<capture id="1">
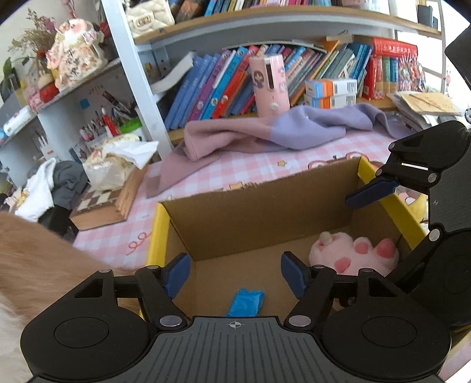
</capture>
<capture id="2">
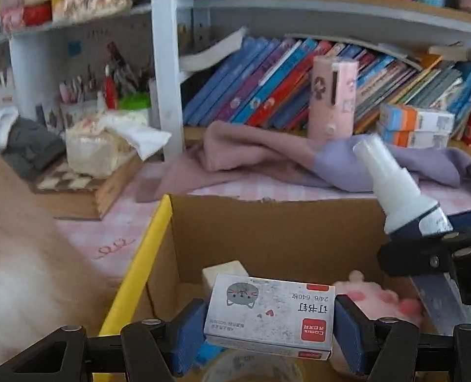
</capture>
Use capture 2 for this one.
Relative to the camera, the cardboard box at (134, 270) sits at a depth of 26.0 centimetres.
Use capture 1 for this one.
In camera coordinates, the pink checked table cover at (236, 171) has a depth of 45.4 centimetres.
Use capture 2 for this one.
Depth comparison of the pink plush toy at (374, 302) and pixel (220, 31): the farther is pixel (220, 31).
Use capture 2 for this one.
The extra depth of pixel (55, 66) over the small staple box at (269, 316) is 74.6 centimetres.
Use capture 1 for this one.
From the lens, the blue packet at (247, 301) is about 22.5 centimetres away.
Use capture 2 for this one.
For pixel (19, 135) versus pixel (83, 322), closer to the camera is pixel (83, 322).
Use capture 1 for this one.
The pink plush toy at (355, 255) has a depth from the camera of 18.4 centimetres.
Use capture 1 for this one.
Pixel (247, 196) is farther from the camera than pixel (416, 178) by 13.1 centimetres.
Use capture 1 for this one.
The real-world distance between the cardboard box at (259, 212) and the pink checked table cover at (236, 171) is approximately 21.8 centimetres.
